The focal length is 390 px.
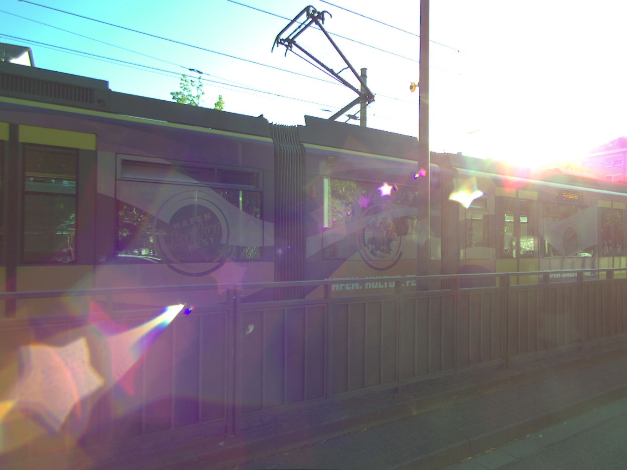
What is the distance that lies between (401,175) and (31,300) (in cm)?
559

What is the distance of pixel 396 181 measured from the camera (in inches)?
270

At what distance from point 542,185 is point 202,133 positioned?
790cm

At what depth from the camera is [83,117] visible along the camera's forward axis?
4282 millimetres

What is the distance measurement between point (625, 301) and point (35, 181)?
742cm

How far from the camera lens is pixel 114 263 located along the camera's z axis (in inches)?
173

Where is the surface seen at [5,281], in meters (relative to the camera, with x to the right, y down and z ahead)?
(-3.18, 0.47, 3.88)

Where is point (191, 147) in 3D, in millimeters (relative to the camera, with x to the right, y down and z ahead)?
(-1566, -1072, 4891)

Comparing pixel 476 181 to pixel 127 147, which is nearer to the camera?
pixel 127 147

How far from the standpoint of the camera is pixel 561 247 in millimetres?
9499

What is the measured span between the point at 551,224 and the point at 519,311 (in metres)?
6.29

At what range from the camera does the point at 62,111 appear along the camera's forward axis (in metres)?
4.21

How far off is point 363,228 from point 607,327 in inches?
137

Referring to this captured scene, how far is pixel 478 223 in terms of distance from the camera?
790 centimetres

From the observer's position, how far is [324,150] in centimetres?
598

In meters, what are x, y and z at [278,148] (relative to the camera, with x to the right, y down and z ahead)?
(-0.51, -1.22, 5.63)

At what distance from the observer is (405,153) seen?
714 centimetres

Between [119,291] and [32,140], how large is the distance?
5.92 ft

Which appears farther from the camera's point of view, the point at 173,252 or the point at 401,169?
the point at 401,169

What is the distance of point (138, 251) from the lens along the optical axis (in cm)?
458

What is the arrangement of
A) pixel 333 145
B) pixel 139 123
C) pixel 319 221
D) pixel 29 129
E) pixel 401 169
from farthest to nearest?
pixel 401 169 > pixel 333 145 > pixel 319 221 > pixel 139 123 > pixel 29 129

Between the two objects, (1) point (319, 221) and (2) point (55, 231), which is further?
(1) point (319, 221)

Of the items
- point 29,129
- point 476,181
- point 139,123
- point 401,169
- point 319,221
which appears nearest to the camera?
point 29,129
